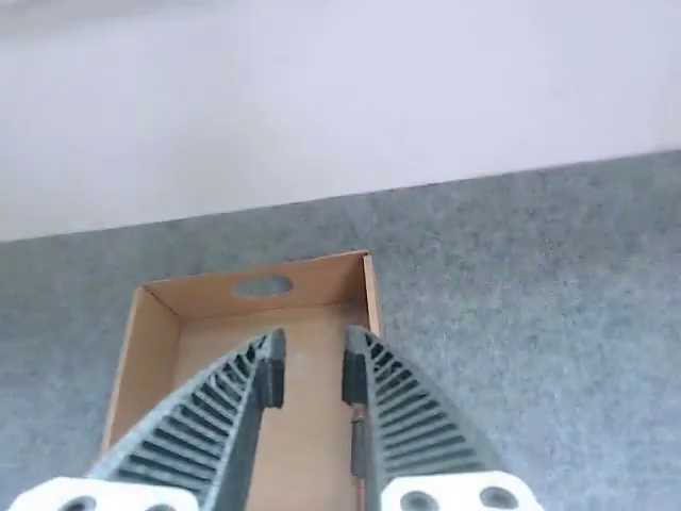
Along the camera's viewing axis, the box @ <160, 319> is 15.6 inches out.
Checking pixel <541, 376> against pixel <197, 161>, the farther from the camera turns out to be pixel <197, 161>.
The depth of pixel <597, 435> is 12.5 inches.
